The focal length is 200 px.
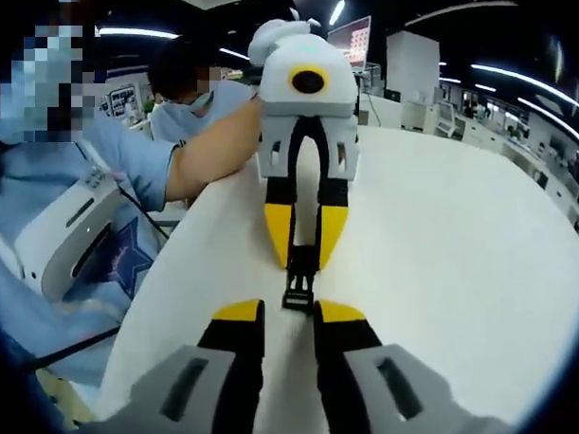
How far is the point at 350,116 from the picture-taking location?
12.7 centimetres

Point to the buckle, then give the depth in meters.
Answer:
(298, 293), 0.128 meters

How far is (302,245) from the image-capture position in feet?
0.520

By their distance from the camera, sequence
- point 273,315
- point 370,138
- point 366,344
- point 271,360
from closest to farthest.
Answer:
point 366,344, point 271,360, point 273,315, point 370,138

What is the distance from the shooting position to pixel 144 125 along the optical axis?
1985 millimetres

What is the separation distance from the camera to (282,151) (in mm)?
135

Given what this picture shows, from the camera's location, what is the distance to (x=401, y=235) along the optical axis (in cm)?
17.0

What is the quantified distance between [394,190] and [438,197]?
6.9 centimetres

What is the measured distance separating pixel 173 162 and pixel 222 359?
11.08 inches

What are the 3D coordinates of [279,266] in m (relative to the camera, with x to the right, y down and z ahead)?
(-0.008, 0.039, 0.152)

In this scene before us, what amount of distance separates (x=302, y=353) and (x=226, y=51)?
18.963ft

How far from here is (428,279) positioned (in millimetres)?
129

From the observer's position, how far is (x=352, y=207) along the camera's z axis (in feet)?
0.682

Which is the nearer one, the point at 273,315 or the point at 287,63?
the point at 287,63

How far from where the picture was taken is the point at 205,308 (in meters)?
0.122

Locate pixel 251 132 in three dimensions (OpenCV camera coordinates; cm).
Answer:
(-5.1, -11.5, 25.2)

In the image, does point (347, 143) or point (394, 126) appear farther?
point (394, 126)

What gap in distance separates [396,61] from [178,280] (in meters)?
4.983
